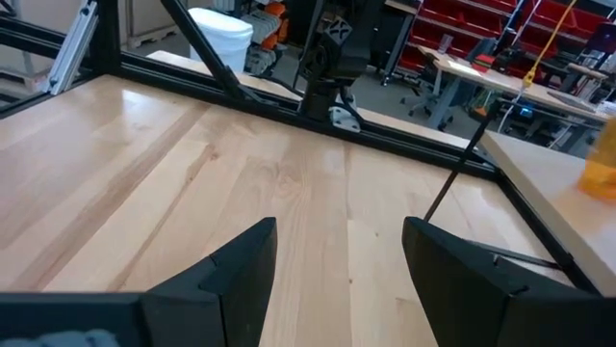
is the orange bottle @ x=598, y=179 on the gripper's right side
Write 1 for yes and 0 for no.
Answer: 1
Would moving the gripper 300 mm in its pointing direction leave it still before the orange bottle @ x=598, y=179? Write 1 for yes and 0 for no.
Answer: 0
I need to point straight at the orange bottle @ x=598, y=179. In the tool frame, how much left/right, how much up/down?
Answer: right by 219 mm, down by 35 mm
